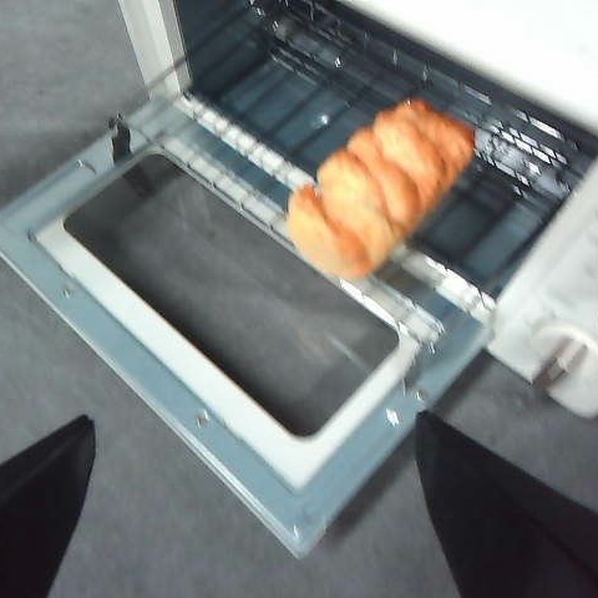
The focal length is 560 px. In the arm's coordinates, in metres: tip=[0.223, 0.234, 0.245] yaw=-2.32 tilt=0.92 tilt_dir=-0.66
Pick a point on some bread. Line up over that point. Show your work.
Bread: pixel (381, 187)
Going straight down, the gripper lands at: (295, 548)
Offset right in the picture ≈ 0.052 m
Offset up in the picture ≈ 0.154 m
Picture right, in the arm's axes = (cos(yaw), sin(yaw)) = (cos(-2.32), sin(-2.32)) = (-0.681, -0.732)
Picture up, in the arm's axes = (-sin(yaw), cos(yaw)) = (0.732, -0.681)
Move = offset right * picture right + offset up * picture up = 0.052 * (-0.681, -0.732) + 0.154 * (0.732, -0.681) = (0.077, -0.143) m
Goal = tip + move = (0.223, 0.234) + (0.077, -0.143) = (0.300, 0.091) m
Length of the move = sqrt(0.077^2 + (-0.143)^2) = 0.162 m
Already lined up (within 0.02 m)? 0.162 >= 0.02, so no
